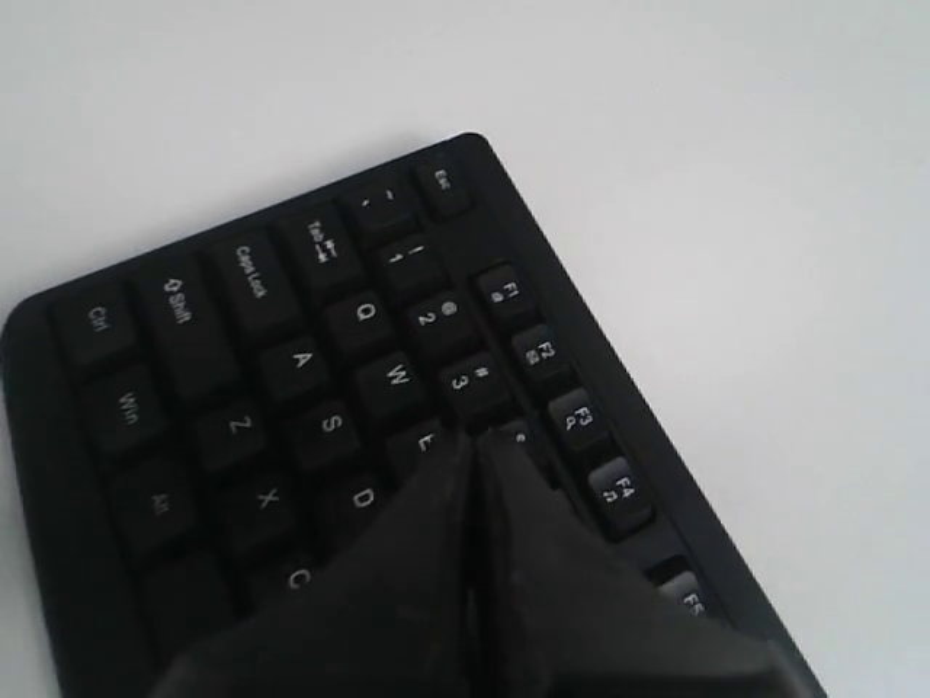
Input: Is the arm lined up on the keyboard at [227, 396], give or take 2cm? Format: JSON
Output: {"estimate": false}
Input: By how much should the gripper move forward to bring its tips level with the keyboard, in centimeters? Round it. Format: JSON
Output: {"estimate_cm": 6}
